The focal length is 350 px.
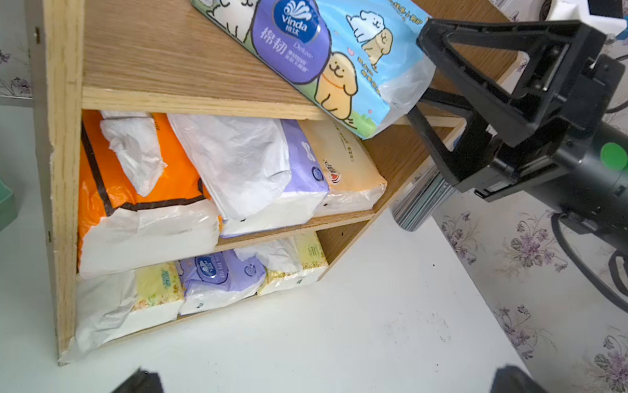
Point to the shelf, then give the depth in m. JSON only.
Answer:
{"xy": [139, 29], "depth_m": 0.183}

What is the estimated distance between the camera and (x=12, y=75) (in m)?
0.497

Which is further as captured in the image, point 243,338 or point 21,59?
point 21,59

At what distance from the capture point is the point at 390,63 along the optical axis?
213mm

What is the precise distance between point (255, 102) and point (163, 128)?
8.9 centimetres

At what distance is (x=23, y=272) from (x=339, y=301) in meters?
0.390

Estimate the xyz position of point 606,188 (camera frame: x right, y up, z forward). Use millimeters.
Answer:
(157, 4, 180)

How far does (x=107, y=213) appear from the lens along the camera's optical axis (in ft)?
0.717

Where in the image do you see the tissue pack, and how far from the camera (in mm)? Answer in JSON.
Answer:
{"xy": [311, 26], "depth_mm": 202}

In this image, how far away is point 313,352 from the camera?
479mm

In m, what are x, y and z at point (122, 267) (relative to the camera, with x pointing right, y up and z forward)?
(-0.133, -0.046, 0.251)

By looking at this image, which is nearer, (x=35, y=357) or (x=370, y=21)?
(x=370, y=21)

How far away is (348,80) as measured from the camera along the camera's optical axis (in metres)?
0.209

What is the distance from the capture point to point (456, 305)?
66.2cm

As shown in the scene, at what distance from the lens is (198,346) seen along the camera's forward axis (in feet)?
1.377

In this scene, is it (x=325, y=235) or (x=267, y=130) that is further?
(x=325, y=235)

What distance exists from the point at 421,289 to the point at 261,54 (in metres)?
0.544

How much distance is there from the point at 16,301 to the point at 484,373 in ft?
2.175

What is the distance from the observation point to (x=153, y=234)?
232 millimetres
